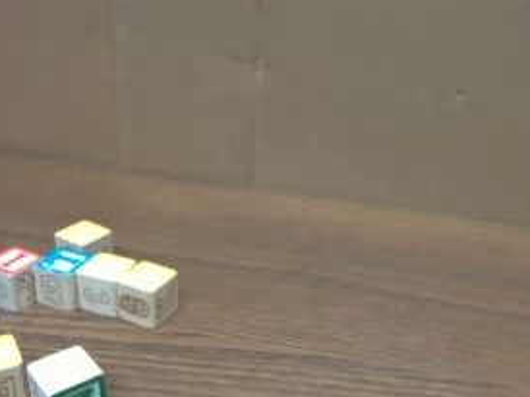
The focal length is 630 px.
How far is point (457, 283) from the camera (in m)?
0.506
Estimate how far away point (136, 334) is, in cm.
41.4
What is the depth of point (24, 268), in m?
0.420
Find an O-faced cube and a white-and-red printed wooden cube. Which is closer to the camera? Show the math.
O-faced cube: pixel (68, 390), depth ≈ 32.2 cm
White-and-red printed wooden cube: pixel (8, 277), depth ≈ 41.4 cm
Depths: 32.2 < 41.4
Closer to the camera: O-faced cube
